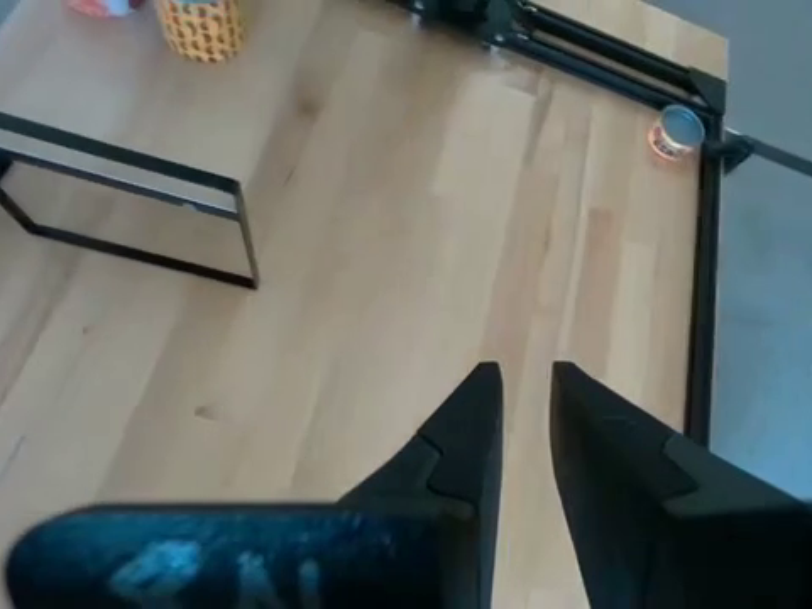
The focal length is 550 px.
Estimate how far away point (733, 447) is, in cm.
158.1
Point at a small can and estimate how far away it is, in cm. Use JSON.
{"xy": [675, 136], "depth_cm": 70.4}
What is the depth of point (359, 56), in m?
0.65
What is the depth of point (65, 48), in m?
0.40
